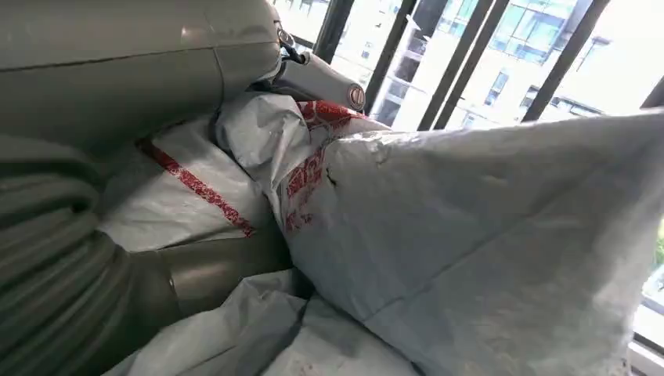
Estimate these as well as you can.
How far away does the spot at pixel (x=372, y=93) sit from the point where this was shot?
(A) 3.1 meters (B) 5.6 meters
A
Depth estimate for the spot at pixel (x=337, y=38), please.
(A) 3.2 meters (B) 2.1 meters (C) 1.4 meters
A
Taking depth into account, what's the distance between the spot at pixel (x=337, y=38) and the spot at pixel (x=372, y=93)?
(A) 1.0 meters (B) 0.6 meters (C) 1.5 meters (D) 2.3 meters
B
